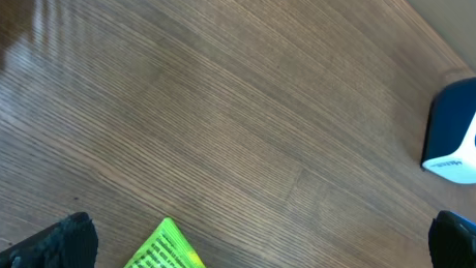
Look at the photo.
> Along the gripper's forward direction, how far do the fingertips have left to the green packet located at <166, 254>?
Around 9.5cm
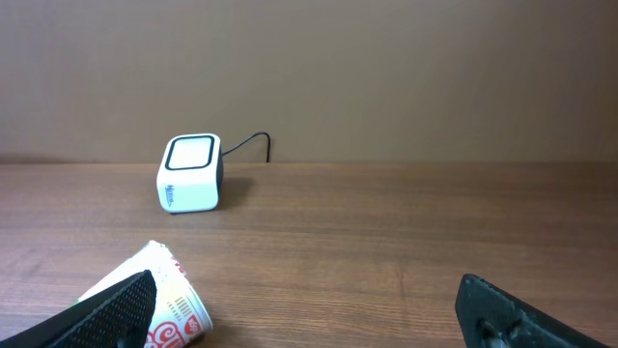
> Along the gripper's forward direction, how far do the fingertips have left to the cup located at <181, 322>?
Around 9.9cm
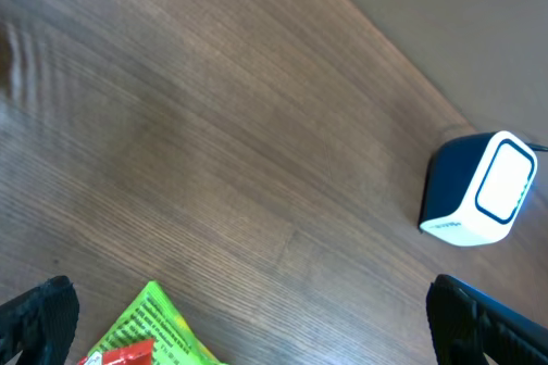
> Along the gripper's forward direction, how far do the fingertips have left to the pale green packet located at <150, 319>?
Around 9.4cm
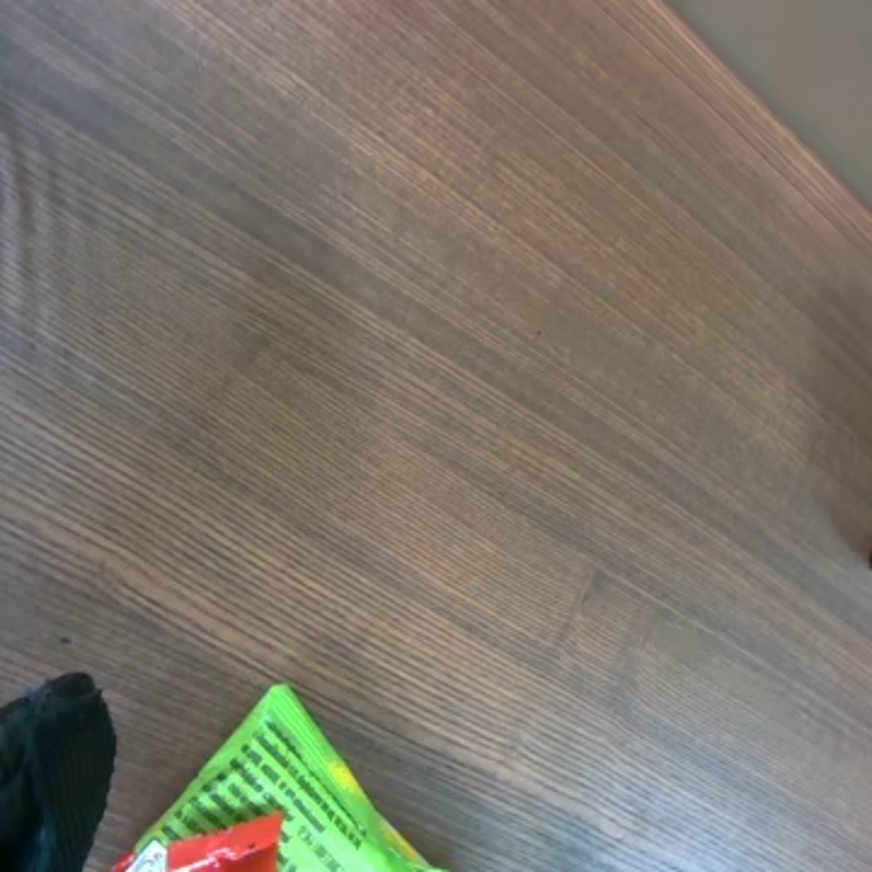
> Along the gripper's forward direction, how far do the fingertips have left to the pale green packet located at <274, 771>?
Around 9.4cm
